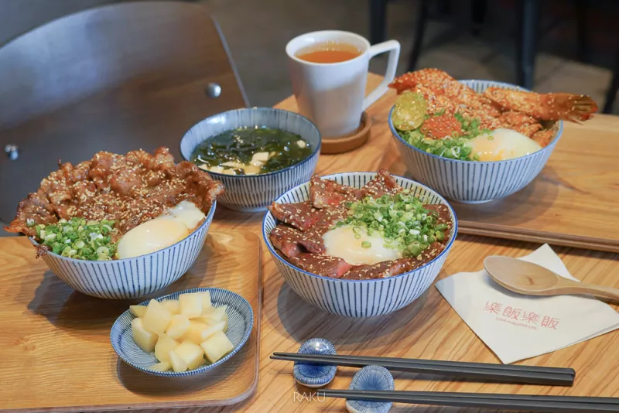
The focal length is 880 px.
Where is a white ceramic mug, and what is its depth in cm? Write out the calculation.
Location: (337, 81)
Edges: (306, 116), (389, 40)
Size in the image = sqrt((389 - 306)^2 + (116 - 40)^2) = 113 px
True size ≈ 11.2 cm
Distance = focal length * true size / size in the image = 880 * 11.2 / 113 = 87.2 cm
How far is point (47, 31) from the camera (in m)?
0.934
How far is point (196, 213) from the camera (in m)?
0.713
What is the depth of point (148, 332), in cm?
63.3
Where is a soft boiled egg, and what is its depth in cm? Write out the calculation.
Location: (160, 231)
Edges: (117, 254), (200, 210)
Size in the image = sqrt((200 - 117)^2 + (254 - 210)^2) = 94 px
True size ≈ 7.3 cm
Distance = focal length * true size / size in the image = 880 * 7.3 / 94 = 68.3 cm
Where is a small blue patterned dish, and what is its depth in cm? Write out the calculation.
Location: (218, 299)
Edges: (114, 350), (252, 313)
Size in the image = sqrt((252 - 114)^2 + (350 - 313)^2) = 143 px
True size ≈ 10.6 cm
Distance = focal length * true size / size in the image = 880 * 10.6 / 143 = 65.2 cm
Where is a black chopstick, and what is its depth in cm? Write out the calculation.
Location: (445, 369)
Edges: (273, 355), (572, 378)
Size in the image = sqrt((572 - 273)^2 + (378 - 355)^2) = 300 px
True size ≈ 21.2 cm
Distance = focal length * true size / size in the image = 880 * 21.2 / 300 = 62.2 cm
